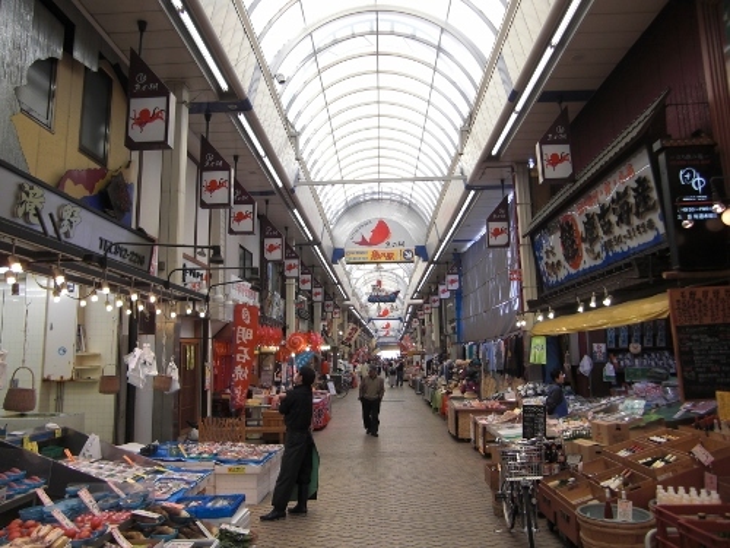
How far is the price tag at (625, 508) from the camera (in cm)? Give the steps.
Opposite edges: (624, 498), (624, 521)
Real size ≈ 16.7 cm
Size in the image = 521 − 498 = 23 px
Focal length ≈ 590 px
Depth = focal length × real size / size in the image = 590 × 16.7 / 23 = 428.4 cm
